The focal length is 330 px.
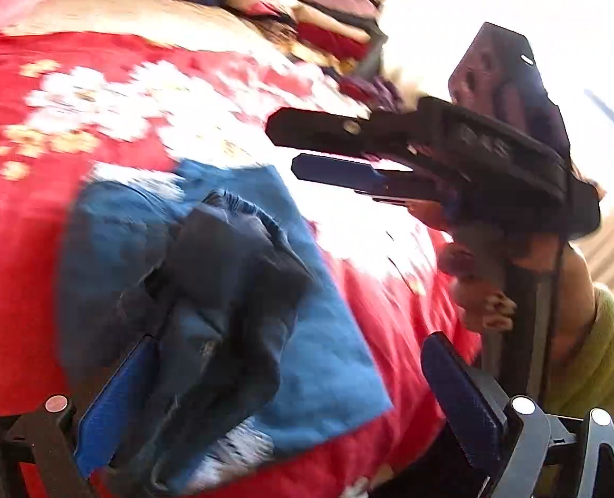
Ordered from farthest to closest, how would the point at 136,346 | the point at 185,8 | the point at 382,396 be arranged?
the point at 185,8 > the point at 382,396 > the point at 136,346

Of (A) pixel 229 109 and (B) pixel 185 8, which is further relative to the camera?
(B) pixel 185 8

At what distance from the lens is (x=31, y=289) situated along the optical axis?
140 millimetres

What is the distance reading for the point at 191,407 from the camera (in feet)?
0.375

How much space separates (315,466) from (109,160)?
0.938 feet

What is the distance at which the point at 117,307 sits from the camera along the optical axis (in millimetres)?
124

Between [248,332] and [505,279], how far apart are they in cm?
12.1

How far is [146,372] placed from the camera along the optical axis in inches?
3.77

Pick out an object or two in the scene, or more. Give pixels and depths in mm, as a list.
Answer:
- denim pants [237, 281]: 133 mm

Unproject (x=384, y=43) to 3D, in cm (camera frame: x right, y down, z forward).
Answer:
(50.8, -128.9, 171.5)

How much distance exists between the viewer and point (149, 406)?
0.099 metres

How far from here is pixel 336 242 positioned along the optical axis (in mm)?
318

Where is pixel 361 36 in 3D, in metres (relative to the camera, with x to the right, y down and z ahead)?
(0.354, -1.306, 1.676)

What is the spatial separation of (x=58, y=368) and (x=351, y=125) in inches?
7.23

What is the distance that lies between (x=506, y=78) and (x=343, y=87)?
167.7cm

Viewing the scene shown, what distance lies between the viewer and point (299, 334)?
8.15 inches

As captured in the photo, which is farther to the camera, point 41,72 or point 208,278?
point 41,72

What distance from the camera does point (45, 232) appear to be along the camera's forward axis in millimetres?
166
